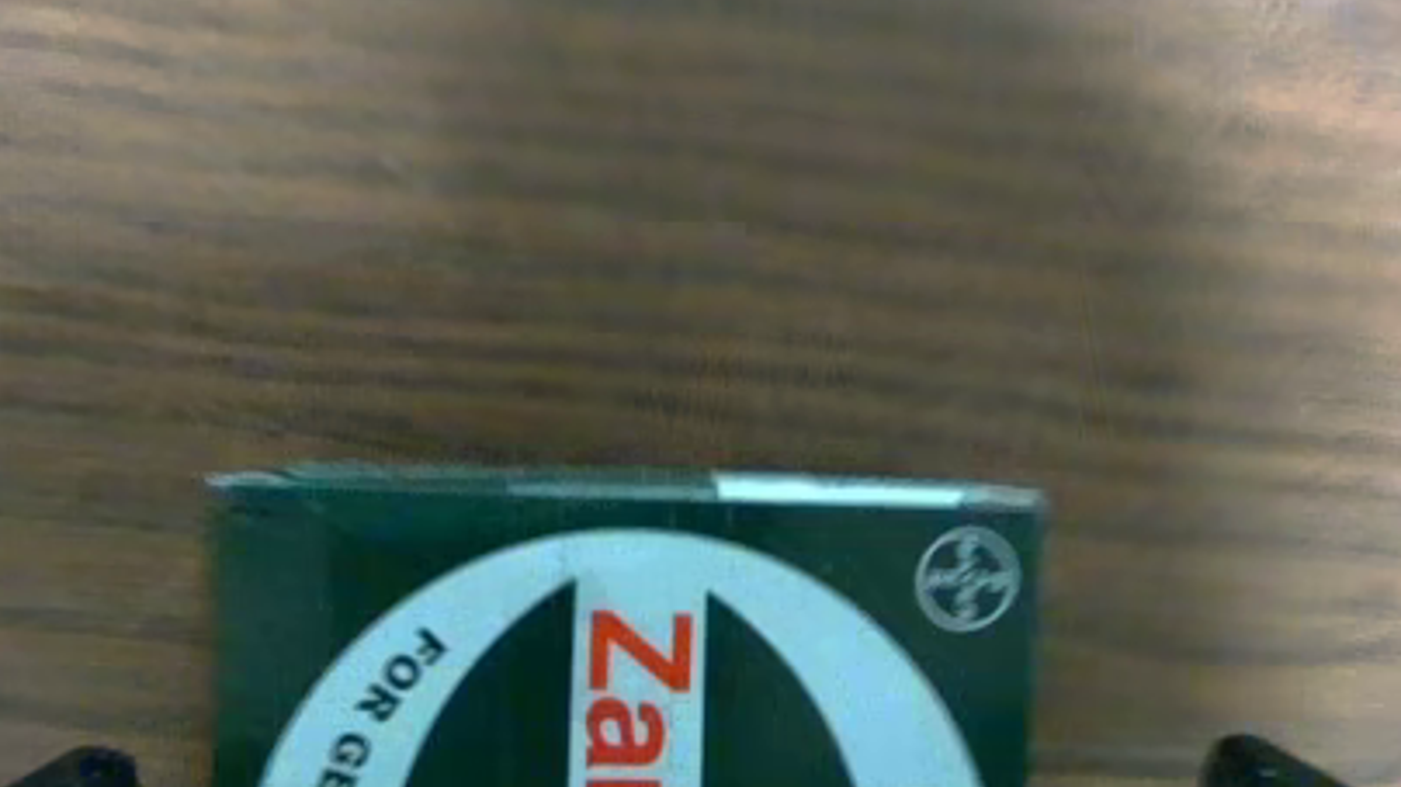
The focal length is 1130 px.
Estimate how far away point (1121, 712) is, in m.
0.113
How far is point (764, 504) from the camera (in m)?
0.084
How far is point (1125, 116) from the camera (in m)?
0.115
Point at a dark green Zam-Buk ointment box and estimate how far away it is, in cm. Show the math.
Pixel: (622, 781)
Edges: (216, 745), (1024, 756)
Size in pixels = √((1024 - 216)² + (756 - 745)²) = 808 px
True size ≈ 6.0 cm
Depth = focal length × true size / size in pixels = 1130 × 6.0 / 808 = 8.4 cm
